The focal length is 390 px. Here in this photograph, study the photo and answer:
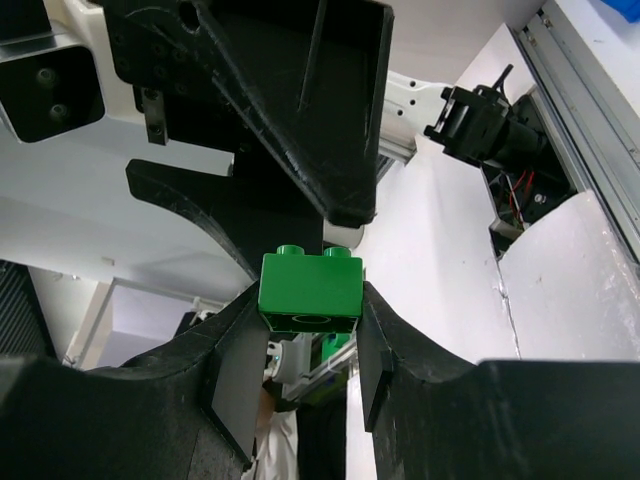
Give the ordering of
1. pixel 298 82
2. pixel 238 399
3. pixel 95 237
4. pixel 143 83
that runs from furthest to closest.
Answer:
1. pixel 95 237
2. pixel 143 83
3. pixel 298 82
4. pixel 238 399

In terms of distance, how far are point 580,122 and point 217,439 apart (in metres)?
0.550

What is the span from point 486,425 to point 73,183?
2780 millimetres

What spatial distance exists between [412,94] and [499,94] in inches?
3.95

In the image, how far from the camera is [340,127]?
110 millimetres

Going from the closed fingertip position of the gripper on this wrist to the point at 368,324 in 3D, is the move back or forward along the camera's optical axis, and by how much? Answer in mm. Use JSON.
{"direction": "back", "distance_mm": 51}

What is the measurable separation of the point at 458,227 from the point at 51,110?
56.7 centimetres

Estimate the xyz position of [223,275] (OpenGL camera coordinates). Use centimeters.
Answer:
(-76.8, -27.9, -286.6)

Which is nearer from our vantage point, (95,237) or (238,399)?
(238,399)

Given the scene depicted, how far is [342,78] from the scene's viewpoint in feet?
0.399

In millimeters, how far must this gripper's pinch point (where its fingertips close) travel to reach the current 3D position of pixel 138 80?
115

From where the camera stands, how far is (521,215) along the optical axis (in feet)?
1.644

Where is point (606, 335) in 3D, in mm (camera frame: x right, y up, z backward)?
(257, -91, -359)

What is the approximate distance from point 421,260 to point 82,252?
274.7 centimetres

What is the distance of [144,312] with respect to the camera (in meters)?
3.126

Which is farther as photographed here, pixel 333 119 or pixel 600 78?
pixel 600 78

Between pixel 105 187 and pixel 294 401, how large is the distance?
1.930 m

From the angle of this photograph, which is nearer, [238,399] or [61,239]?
[238,399]

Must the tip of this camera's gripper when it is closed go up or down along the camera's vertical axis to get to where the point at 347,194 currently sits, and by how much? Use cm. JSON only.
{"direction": "up", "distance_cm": 3.0}

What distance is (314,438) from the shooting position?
3.377 feet

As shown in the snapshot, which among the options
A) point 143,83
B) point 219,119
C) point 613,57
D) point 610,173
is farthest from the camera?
point 613,57

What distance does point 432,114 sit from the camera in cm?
47.1

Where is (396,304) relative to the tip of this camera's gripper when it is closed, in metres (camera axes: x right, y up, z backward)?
(0.134, -0.108, -0.595)

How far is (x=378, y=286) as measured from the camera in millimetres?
835

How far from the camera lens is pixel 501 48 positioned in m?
0.652

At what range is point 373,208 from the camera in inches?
3.93

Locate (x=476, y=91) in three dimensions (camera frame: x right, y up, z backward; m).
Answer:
(0.174, 0.172, -0.460)
